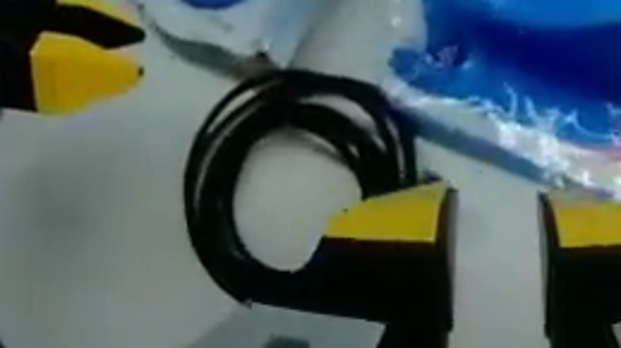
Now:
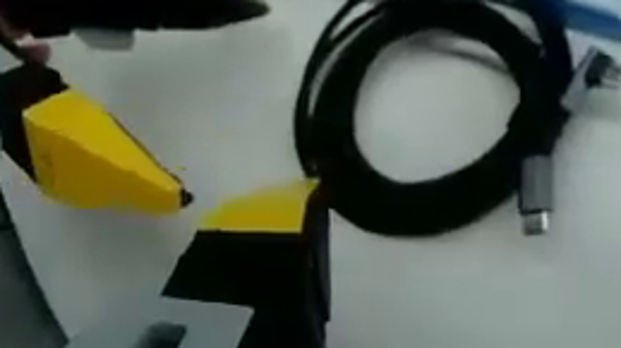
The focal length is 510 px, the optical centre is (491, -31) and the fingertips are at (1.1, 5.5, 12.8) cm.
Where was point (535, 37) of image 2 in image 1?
[386, 148]
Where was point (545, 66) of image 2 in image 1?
[393, 177]
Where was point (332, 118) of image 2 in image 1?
[213, 206]
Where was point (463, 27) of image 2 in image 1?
[323, 131]
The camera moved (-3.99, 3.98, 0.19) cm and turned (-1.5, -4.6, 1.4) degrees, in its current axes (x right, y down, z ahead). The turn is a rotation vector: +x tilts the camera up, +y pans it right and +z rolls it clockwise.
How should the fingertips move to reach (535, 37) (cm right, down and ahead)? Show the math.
Match in image 1: (386, 148)
Lens distortion: small
Without the rotation = (386, 148) rotated by (1.5, 4.6, -1.4) degrees = (433, 133)
Disparity in x = 433 - 535 = -102 px
Pixels from centre = 433 - 491 = -58 px
Depth = (focal length · move right - pixels from centre · move ahead) / disparity = (510 · (-3.99) - (-58) · 0.19) / (-102) = (-2034.9 - (-11.02)) / (-102) = -2023.88 / (-102) = 19.8 cm
Right of the camera = (x - centre x) · depth / focal length = (535 - 491) · 19.8 / 510 = 1.7 cm
Down from the camera = (y - centre y) · depth / focal length = (37 - (-31)) · 19.8 / 510 = 2.6 cm
Offset = (right, down, depth) - fingertips = (1.7, 2.6, 19.8) - (1.1, 5.5, 12.8) = (0.6, -2.9, 7.0) cm
Would closing now pinch that exact spot? no
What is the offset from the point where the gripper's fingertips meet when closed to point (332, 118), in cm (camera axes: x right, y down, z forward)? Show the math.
Match in image 1: (213, 206)
Lens distortion: too large to triangulate
Depth by eye ≈ 18.7 cm
Right of the camera ≈ -6.3 cm
Down from the camera ≈ 5.8 cm
Offset = (right, down, depth) - fingertips = (-6.3, 5.8, 18.7) - (1.1, 5.5, 12.8) = (-7.4, 0.3, 5.9) cm
Would closing now pinch that exact spot? no
